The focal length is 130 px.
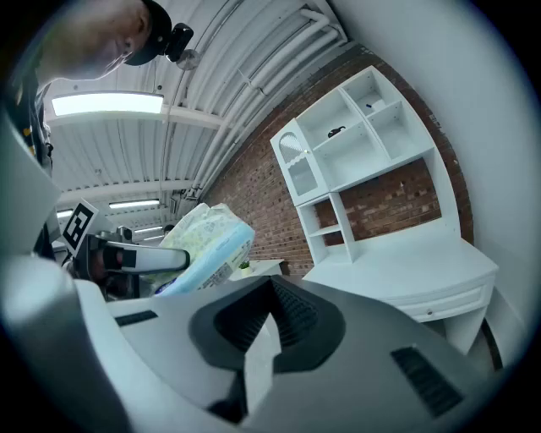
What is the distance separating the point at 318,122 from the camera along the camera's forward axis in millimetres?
924

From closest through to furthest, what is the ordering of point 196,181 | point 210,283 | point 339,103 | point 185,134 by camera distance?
point 210,283 < point 339,103 < point 185,134 < point 196,181

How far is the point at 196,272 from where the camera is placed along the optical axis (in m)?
0.100

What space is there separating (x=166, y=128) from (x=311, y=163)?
2105 millimetres

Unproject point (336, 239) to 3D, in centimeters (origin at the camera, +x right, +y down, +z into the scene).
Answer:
(61.2, 24.0, 109.6)

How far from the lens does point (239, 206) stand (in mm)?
2136

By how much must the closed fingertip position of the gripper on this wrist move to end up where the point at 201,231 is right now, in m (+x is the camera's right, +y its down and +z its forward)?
(-0.073, -0.033, 0.032)

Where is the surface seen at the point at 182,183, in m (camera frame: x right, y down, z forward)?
(-2.193, -0.769, 2.777)

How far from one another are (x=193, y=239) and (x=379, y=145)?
3.100 ft

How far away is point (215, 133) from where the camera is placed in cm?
187.1

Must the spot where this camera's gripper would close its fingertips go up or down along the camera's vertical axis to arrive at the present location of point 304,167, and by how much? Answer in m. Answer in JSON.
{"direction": "up", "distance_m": 0.404}

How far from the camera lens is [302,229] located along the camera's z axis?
136.6 centimetres

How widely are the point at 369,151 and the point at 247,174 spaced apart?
62.37 inches

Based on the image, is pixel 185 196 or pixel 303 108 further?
pixel 185 196

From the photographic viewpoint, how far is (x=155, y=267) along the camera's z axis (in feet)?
0.353

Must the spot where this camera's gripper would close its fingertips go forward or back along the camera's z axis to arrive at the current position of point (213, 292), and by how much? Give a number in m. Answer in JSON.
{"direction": "back", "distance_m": 0.035}

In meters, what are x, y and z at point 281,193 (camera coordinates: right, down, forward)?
(0.140, -0.245, 1.492)

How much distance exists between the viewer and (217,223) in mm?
138

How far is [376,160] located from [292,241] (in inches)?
45.27

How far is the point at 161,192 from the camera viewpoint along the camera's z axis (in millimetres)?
2541

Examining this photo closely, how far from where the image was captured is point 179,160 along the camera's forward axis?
2.146 metres

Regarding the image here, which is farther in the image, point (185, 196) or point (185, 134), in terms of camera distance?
point (185, 196)

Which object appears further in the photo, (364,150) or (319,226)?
(319,226)

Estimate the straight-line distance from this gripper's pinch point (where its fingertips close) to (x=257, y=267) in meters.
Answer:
1.594

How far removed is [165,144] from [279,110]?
6.174 feet

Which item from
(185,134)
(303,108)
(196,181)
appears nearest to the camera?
(303,108)

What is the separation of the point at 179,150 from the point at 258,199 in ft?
5.833
